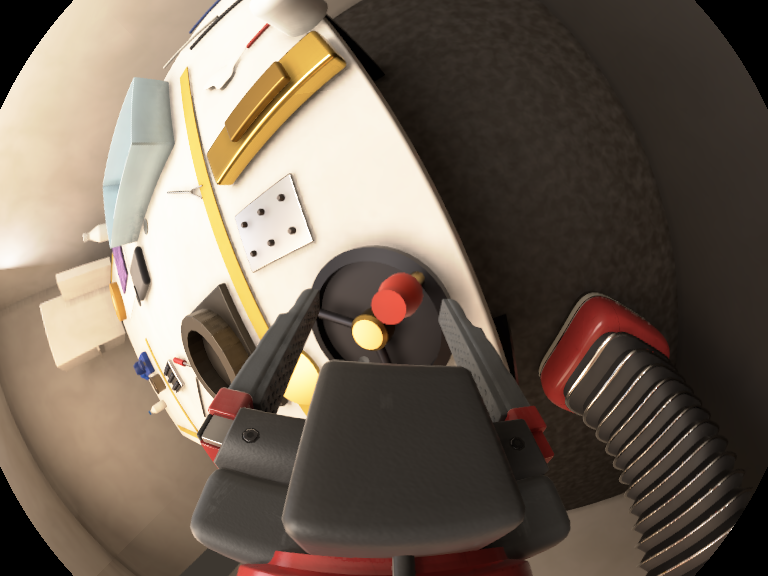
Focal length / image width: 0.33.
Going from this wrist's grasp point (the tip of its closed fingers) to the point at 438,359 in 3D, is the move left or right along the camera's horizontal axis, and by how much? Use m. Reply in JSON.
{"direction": "right", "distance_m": 0.061}

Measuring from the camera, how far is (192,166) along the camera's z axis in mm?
378

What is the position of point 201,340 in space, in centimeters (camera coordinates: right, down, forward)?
(-43.0, 12.4, 48.6)

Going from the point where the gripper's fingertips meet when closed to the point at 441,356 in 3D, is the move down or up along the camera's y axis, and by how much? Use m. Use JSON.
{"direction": "down", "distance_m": 0.062}

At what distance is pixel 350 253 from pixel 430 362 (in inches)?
6.04

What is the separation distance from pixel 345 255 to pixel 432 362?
155 millimetres

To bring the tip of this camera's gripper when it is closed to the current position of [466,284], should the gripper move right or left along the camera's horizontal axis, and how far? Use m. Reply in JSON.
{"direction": "right", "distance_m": 0.089}

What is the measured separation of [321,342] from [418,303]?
7.04 inches

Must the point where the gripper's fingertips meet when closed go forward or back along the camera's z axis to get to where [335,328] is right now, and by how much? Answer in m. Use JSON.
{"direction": "forward", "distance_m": 0.154}

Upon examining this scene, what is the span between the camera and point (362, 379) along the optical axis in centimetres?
4.4

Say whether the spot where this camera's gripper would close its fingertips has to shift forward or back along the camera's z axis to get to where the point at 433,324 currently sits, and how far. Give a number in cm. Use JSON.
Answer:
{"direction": "forward", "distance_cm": 10.2}

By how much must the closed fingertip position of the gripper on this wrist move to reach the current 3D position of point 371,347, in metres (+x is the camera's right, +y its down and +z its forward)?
(-0.011, 0.054, 0.106)

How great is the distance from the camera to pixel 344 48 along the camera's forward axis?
220 mm

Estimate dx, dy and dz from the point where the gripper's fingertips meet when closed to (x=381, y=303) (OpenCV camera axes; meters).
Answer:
(0.001, -0.001, 0.011)

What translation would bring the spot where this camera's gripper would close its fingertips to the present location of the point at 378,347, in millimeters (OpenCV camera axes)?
(-4, 53, 103)

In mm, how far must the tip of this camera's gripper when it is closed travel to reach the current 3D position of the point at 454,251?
123

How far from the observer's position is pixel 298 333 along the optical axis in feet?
0.388

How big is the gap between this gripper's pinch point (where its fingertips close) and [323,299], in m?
0.165

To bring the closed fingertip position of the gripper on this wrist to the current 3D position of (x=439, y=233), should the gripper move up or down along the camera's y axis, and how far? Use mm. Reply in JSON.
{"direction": "up", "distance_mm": 67}

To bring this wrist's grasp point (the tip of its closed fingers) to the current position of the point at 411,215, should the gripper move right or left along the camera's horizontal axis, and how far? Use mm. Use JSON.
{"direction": "right", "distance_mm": 31}
